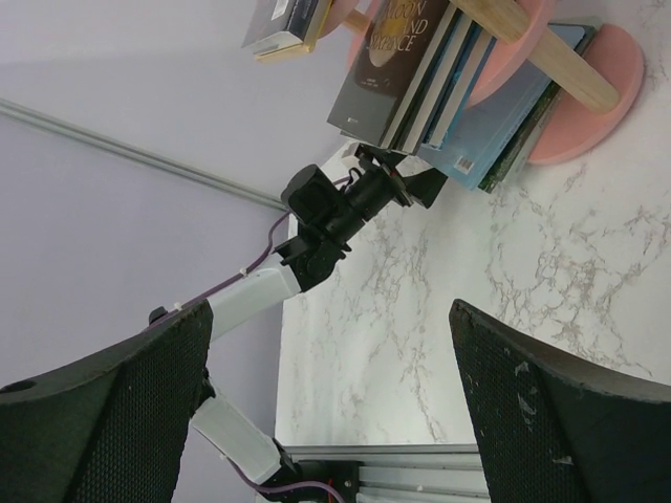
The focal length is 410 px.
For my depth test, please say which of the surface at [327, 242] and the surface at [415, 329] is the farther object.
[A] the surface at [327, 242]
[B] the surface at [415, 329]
B

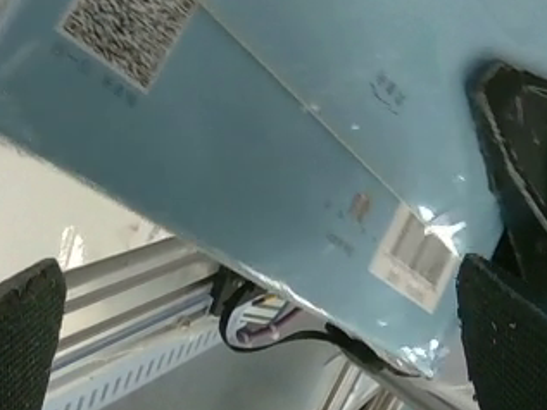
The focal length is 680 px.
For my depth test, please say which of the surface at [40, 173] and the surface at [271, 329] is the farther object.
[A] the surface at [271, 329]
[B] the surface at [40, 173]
A

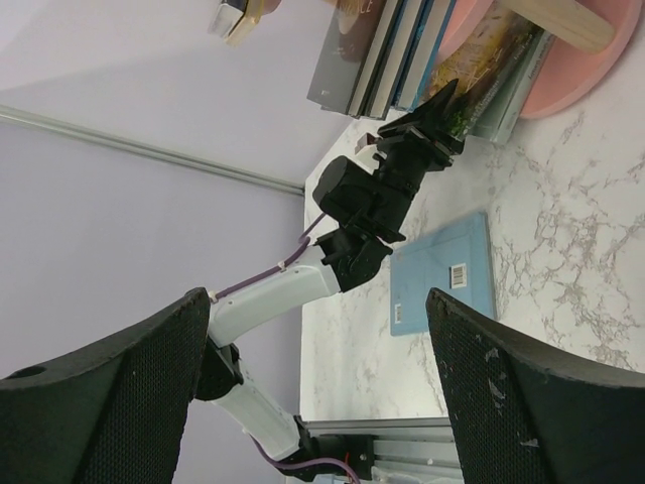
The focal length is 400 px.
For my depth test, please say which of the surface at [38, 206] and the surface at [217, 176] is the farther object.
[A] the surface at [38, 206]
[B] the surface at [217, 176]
B

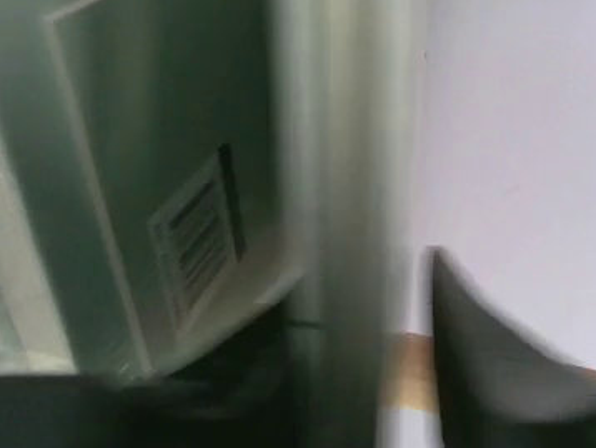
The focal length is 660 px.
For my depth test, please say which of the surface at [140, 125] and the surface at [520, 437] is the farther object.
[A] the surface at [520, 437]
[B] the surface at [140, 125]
B

